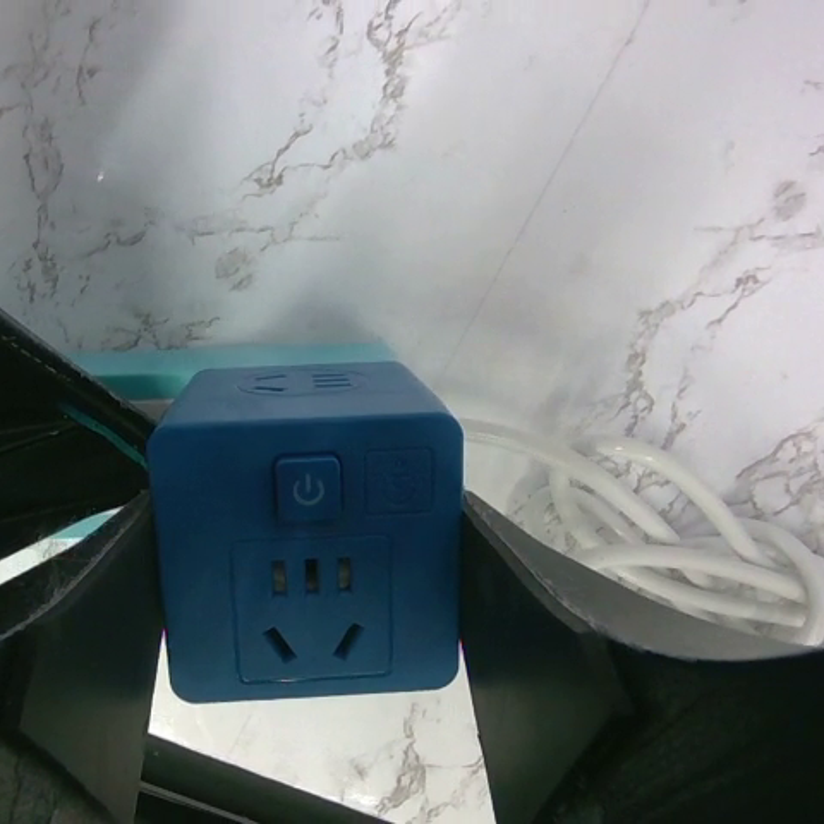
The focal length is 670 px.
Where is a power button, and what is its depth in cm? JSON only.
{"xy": [309, 479], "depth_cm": 12.4}
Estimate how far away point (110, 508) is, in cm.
16.8
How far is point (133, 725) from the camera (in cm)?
11.2
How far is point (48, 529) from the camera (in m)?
0.15
